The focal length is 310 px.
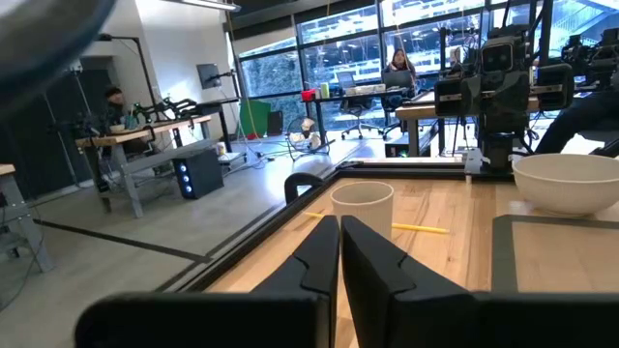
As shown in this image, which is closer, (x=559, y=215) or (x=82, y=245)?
(x=559, y=215)

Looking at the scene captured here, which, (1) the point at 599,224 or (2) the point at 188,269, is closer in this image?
(1) the point at 599,224

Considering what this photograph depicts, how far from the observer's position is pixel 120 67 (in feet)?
14.001

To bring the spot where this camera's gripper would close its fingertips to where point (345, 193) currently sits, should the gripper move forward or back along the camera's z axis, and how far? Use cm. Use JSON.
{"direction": "forward", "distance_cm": 34.2}

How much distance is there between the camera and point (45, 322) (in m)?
1.950

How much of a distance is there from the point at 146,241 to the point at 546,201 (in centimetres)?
314.8

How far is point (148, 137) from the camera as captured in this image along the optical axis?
156.12 inches

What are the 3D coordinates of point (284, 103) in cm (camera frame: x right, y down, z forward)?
(-47.3, -129.4, 552.1)

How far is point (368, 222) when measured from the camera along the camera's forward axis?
1.313ft

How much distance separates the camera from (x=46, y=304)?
84.43 inches

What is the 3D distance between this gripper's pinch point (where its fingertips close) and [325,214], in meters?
0.544

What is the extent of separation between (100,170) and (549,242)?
181.43 inches

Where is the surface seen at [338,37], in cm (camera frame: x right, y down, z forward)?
(42.7, -219.2, 488.0)

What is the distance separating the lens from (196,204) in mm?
3716

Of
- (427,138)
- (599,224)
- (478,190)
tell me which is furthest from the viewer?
(427,138)

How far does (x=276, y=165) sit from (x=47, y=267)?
9.765 ft

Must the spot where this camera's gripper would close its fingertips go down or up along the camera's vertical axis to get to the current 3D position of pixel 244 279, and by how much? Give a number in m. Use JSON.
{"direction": "down", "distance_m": 0.135}

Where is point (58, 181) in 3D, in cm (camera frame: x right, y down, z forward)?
(-353.1, 5.4, 431.7)

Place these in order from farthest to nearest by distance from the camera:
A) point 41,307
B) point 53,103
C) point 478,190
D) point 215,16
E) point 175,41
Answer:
1. point 215,16
2. point 175,41
3. point 53,103
4. point 41,307
5. point 478,190

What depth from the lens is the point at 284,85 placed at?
5437mm

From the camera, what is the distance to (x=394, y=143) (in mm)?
2929

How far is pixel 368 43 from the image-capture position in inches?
186.10

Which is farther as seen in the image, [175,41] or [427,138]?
[175,41]

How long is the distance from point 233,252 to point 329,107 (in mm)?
4874

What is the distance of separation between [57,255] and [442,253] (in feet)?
11.861

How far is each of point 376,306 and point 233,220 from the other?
10.345 ft

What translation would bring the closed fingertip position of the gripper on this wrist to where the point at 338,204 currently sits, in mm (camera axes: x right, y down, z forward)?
(24, 16, 297)
